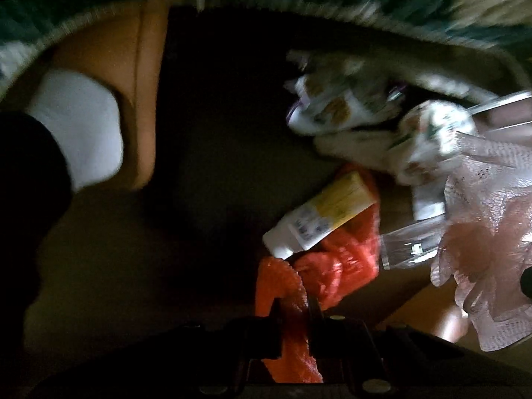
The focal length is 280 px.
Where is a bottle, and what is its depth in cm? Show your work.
Position in the image: (305, 226)
Edges: (269, 251), (365, 185)
Size in the image = √((365 − 269)² + (251 − 185)²) = 116 px
True size ≈ 13.6 cm
Distance from the camera = focal length × true size / size in the image = 280 × 13.6 / 116 = 32.8 cm
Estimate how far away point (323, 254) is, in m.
0.339
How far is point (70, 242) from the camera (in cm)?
29.9
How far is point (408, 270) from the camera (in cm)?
40.0
